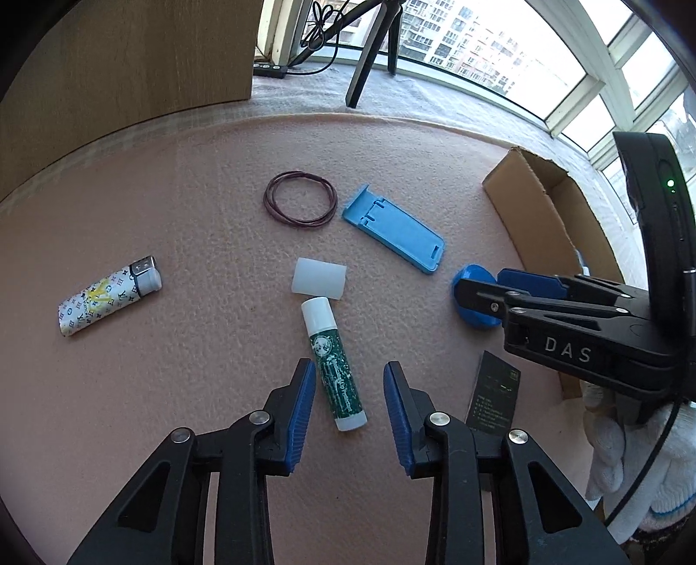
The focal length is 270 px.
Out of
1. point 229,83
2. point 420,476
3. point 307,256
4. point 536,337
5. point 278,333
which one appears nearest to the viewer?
point 420,476

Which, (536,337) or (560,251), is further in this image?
(560,251)

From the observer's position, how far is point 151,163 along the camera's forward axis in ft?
0.50

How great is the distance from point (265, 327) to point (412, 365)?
89 mm

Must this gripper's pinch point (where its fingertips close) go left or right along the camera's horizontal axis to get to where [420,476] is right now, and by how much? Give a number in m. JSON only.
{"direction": "right", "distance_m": 0.021}

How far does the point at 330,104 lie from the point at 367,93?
7.9 cm

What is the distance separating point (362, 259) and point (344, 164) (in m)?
0.09

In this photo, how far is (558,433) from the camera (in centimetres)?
17.0

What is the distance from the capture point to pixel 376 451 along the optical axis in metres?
0.13

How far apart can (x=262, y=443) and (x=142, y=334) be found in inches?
4.08

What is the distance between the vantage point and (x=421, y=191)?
21.6cm

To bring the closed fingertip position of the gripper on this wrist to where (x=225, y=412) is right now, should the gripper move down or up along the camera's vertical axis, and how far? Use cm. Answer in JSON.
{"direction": "down", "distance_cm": 2.4}

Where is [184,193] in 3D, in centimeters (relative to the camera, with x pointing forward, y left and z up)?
(15.2, 11.7, 7.3)

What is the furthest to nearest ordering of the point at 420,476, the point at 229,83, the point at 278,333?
1. the point at 229,83
2. the point at 278,333
3. the point at 420,476

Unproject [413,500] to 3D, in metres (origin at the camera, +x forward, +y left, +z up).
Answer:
(0.123, -0.038, -0.123)

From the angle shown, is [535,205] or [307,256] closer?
[307,256]

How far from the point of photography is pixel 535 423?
166mm

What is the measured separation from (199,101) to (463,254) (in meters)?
0.29

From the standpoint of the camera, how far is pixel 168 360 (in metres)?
0.12

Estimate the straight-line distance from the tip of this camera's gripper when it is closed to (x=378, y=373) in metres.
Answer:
0.03

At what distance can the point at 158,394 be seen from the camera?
108 mm

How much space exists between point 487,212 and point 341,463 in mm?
255

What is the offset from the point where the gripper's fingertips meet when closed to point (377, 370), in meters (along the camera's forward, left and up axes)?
(0.018, -0.016, -0.007)

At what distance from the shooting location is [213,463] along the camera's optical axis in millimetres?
60

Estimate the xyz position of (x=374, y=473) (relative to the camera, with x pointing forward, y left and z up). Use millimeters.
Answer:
(125, -14, -98)

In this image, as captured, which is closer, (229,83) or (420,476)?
(420,476)

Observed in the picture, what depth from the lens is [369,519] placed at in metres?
0.11
